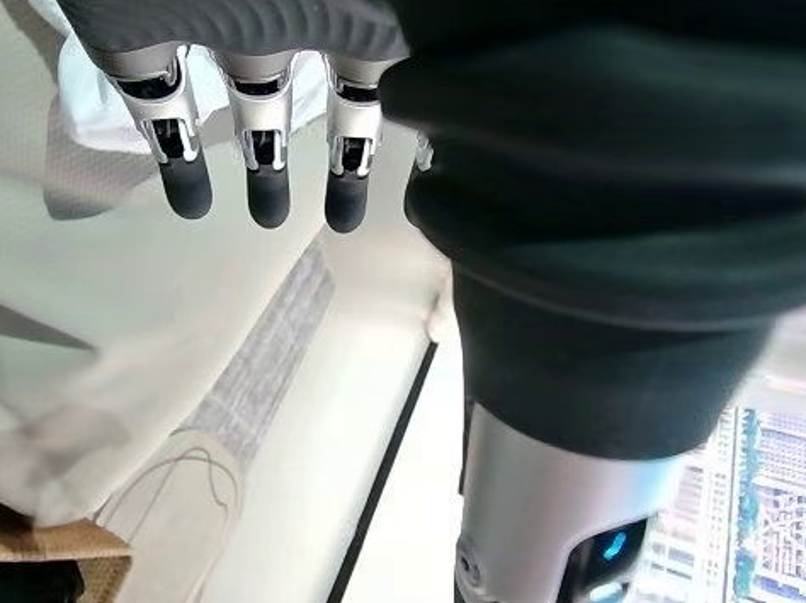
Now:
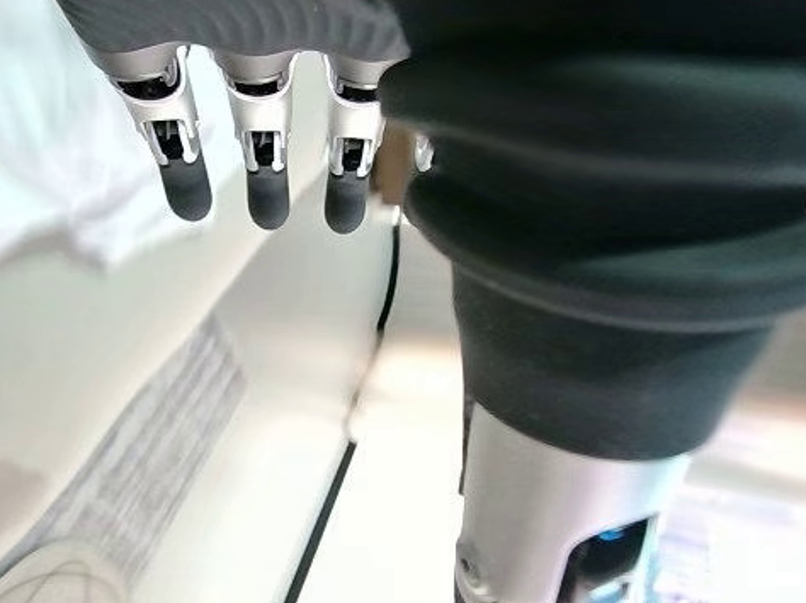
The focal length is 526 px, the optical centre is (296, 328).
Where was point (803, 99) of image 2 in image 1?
on the gripper
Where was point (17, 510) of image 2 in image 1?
[186, 390]
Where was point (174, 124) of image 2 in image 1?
on the gripper
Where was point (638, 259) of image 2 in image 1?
on the gripper
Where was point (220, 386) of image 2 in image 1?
[311, 290]
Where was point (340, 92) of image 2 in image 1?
on the gripper
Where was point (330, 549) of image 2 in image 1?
[415, 444]
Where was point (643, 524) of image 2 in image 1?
on the gripper
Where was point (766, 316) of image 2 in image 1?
on the gripper
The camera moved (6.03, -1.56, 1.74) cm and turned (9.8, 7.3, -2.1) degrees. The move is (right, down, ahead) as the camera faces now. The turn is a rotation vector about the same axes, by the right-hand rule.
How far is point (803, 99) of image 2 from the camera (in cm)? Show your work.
In image 1: it moves with the camera, so can't triangulate
Depth: about 4.0 cm
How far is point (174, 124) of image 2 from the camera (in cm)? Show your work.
In image 1: it moves with the camera, so can't triangulate
Depth: about 14.1 cm
